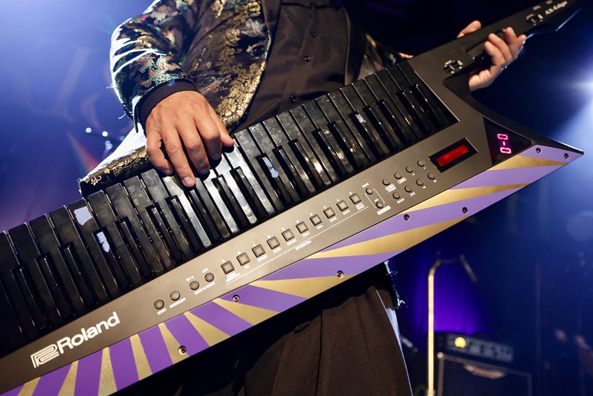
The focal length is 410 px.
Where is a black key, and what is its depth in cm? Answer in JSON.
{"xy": [39, 275], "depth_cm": 44.3}
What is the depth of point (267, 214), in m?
0.509
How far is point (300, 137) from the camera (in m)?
0.550
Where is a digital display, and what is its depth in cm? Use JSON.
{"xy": [453, 154], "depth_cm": 57.4}
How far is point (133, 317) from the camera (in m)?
0.444
